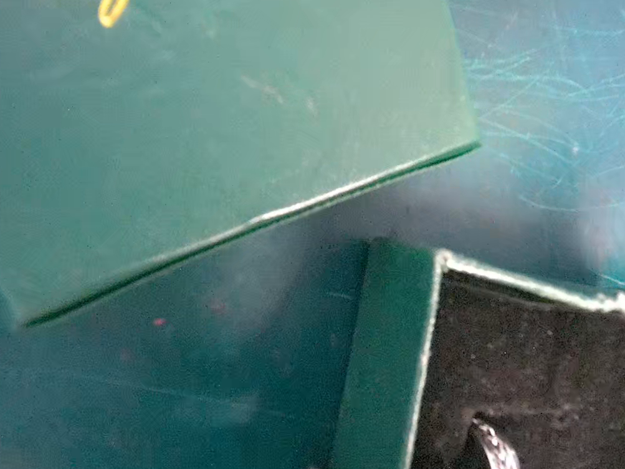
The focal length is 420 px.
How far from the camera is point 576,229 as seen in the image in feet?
0.345

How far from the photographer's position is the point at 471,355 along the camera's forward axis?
88mm

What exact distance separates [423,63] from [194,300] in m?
0.059

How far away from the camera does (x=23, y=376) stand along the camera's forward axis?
79mm

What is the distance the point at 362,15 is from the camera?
7.0cm

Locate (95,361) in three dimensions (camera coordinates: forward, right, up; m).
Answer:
(0.081, -0.037, -0.021)

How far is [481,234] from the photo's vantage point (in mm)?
98

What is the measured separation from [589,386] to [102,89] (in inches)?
4.53

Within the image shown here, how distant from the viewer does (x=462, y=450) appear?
89mm

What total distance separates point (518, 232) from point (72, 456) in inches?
4.06

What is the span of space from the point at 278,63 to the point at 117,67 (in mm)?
23

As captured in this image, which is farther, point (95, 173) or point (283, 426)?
point (283, 426)

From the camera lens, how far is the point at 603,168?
0.347 ft

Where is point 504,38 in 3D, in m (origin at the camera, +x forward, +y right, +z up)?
(0.095, 0.047, 0.044)

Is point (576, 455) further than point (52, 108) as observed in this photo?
Yes

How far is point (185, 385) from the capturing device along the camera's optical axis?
8.5 centimetres

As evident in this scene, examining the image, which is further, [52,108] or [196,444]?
[196,444]

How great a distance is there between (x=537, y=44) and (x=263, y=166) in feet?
0.257

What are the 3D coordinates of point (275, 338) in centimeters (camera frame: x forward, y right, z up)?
(8.8, -0.7, -2.0)

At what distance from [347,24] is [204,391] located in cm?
6.9

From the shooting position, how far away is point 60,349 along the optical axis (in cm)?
7.9
